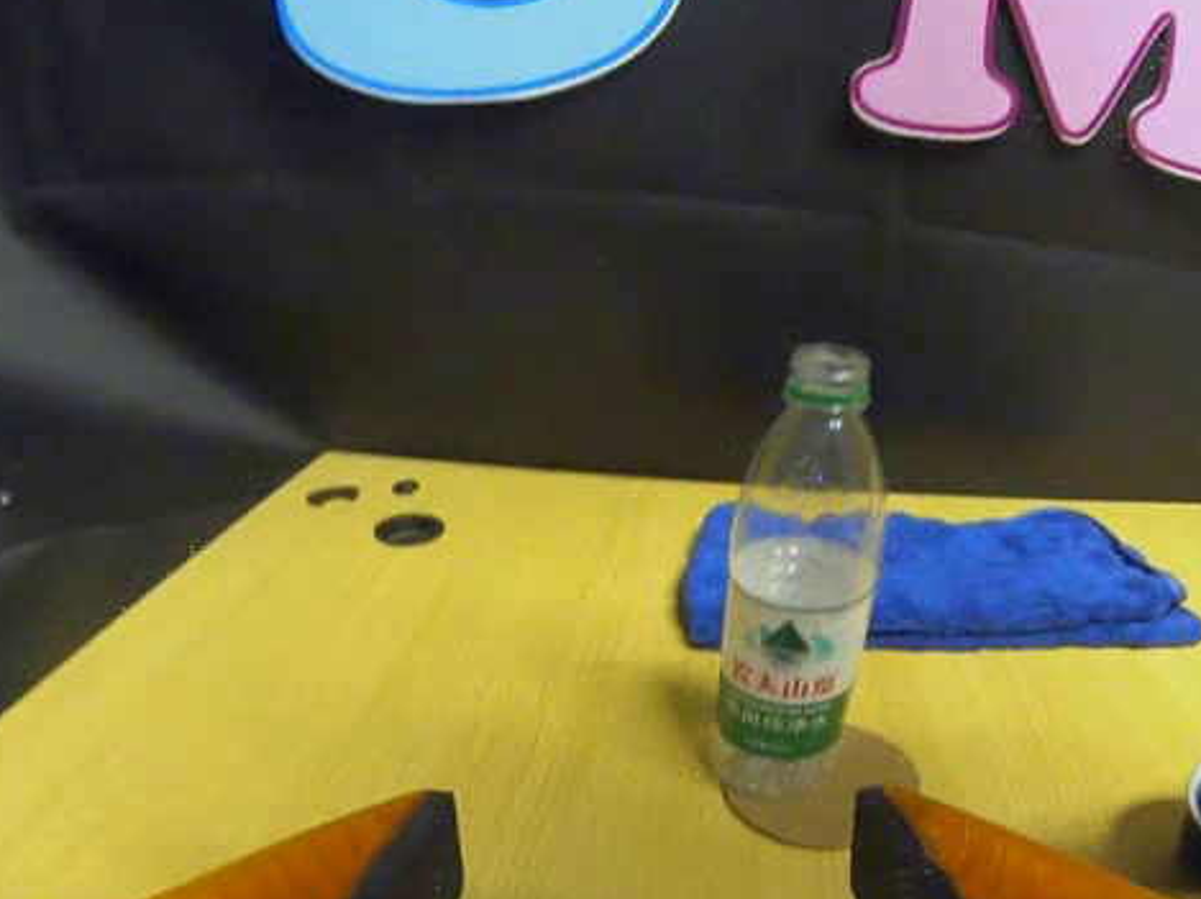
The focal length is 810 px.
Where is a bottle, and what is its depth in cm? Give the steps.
Position in the image: (813, 495)
Edge pixels: (729, 562), (875, 578)
Size in pixels = sqrt((875 - 729)^2 + (578 - 562)^2) = 147 px
Real size ≈ 6.0 cm
Distance from the camera = focal length * real size / size in pixels = 810 * 6.0 / 147 = 33.1 cm
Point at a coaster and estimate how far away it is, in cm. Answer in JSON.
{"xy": [792, 815], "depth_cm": 34.1}
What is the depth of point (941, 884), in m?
0.107
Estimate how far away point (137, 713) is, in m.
0.381
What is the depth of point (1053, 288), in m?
0.549
